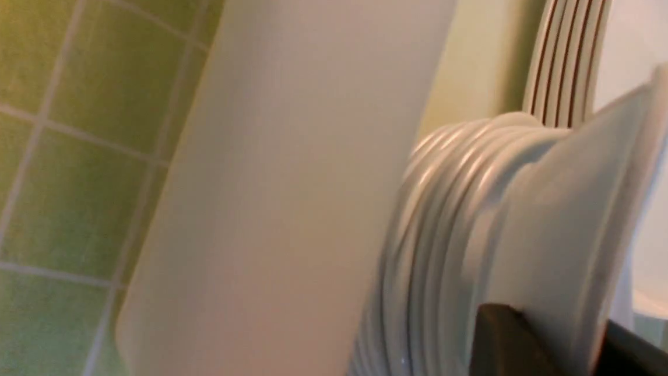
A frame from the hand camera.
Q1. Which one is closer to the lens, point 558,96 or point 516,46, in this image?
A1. Point 558,96

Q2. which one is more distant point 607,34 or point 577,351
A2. Point 607,34

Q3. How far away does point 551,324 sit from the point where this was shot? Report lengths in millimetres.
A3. 100 mm

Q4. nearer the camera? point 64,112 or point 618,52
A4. Point 64,112

